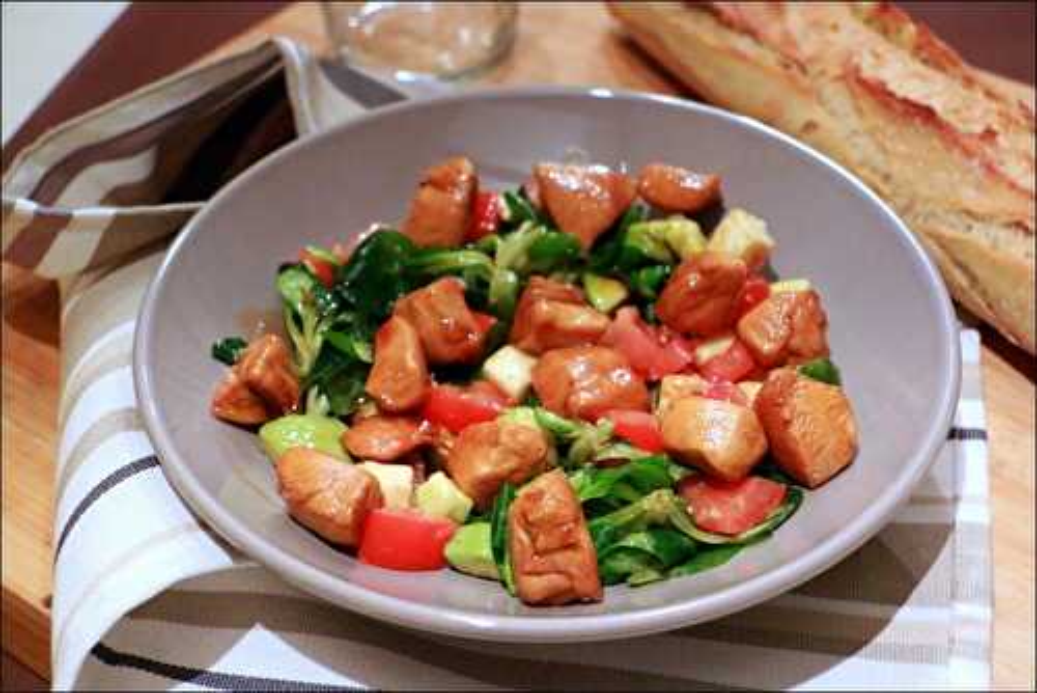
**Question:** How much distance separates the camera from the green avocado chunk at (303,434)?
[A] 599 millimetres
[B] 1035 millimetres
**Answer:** A

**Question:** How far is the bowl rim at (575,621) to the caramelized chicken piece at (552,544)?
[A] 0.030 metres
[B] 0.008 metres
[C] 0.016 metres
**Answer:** A

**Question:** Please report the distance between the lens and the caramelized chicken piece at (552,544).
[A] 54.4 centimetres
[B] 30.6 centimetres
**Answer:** A

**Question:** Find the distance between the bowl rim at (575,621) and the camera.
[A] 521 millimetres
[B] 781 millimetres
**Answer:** A

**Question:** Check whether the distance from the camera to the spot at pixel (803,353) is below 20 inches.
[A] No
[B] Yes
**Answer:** A

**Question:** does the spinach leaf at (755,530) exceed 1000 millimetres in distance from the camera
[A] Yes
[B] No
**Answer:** B

